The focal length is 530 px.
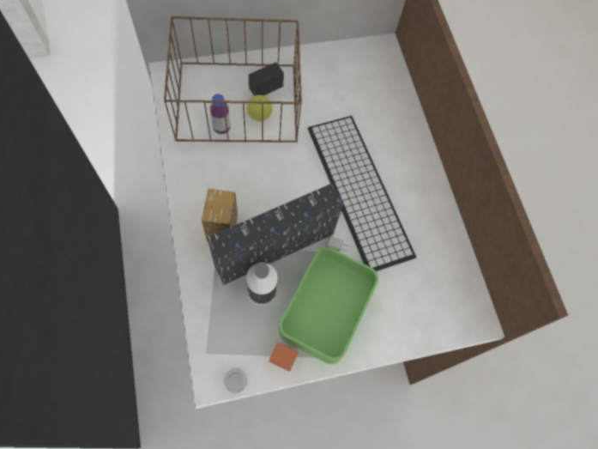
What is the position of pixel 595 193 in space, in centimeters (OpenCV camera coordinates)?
(140.0, -14.5, 248.5)

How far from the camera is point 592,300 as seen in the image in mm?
2276

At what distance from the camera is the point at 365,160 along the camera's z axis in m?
1.405

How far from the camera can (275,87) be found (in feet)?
4.850

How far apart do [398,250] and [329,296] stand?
8.22 inches

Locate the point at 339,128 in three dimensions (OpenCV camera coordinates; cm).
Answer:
(10.9, -26.0, 143.8)

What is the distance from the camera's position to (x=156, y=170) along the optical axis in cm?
238.7

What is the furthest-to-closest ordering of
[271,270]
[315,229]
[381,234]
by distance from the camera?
1. [381,234]
2. [315,229]
3. [271,270]

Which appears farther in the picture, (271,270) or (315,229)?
(315,229)

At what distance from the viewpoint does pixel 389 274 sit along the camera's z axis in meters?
1.304

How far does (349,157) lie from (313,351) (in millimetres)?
522

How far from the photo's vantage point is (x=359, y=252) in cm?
131.8

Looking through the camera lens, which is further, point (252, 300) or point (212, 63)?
point (212, 63)

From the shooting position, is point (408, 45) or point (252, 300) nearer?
point (252, 300)

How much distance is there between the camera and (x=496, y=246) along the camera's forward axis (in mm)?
1224

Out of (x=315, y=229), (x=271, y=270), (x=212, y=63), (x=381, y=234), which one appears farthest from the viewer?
(x=212, y=63)

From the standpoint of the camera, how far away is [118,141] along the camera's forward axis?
7.979 ft

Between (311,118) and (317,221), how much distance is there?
1.303 feet

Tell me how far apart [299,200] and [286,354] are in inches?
13.34

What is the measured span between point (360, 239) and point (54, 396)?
0.779 m

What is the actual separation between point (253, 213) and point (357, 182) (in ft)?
0.918

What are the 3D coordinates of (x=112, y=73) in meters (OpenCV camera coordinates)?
(-0.893, -0.724, 2.573)

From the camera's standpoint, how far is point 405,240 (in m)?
1.325
